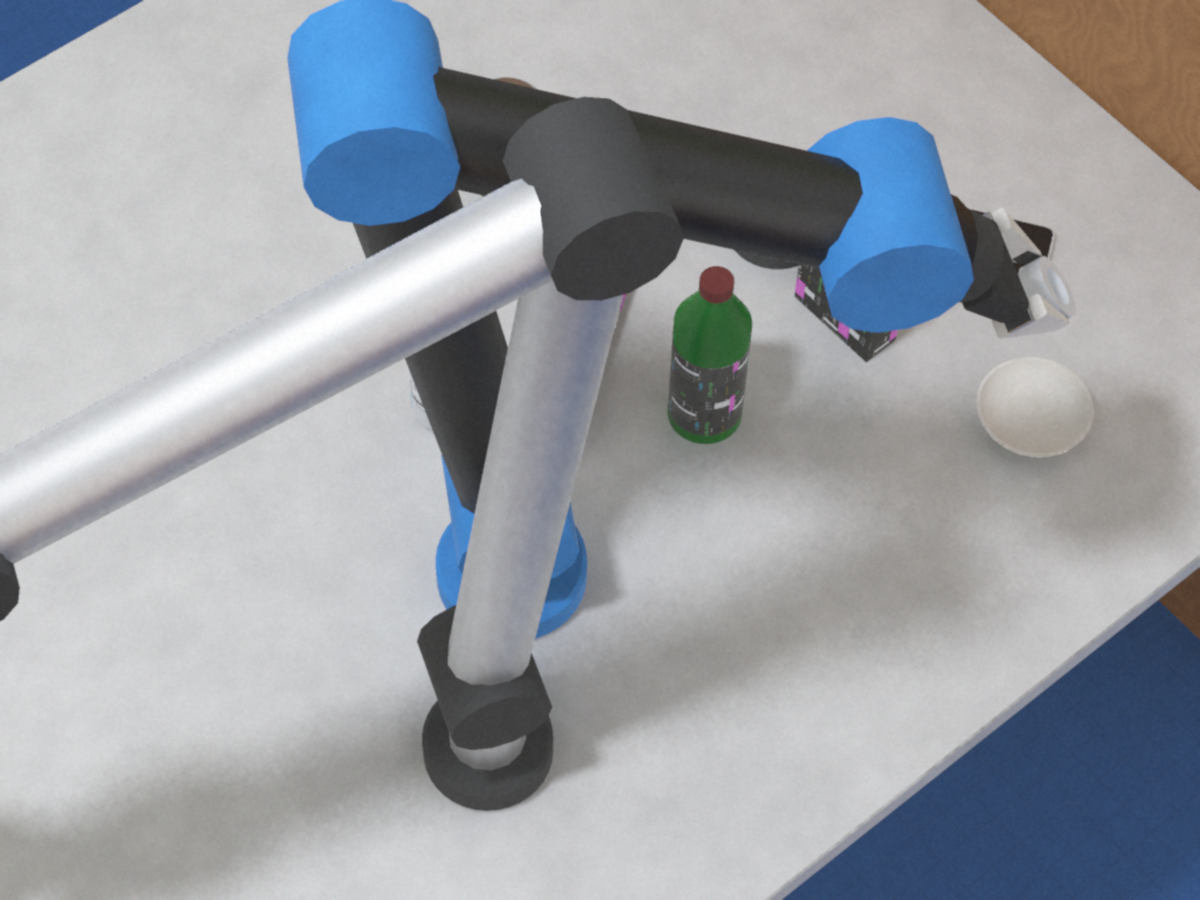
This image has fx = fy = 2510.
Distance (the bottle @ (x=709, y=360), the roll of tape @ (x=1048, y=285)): 0.35 m
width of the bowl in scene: 0.11 m
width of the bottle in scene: 0.07 m
